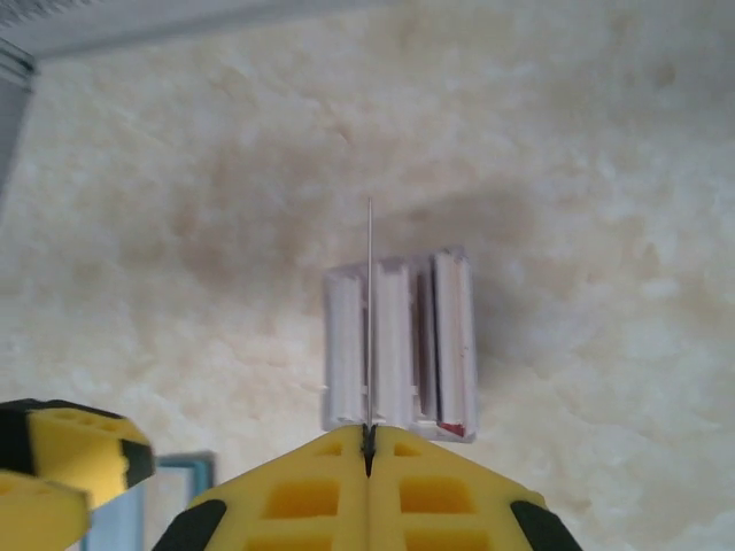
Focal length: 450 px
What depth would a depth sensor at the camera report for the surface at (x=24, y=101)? 682 mm
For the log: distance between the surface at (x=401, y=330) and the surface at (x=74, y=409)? 170 mm
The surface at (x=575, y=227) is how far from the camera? 278 mm
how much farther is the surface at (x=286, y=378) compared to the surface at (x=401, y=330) 109 mm
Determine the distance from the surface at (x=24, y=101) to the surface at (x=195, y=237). 504 mm
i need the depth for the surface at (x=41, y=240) 536 mm
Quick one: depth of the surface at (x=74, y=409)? 223 mm
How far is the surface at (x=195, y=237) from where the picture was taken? 422 mm
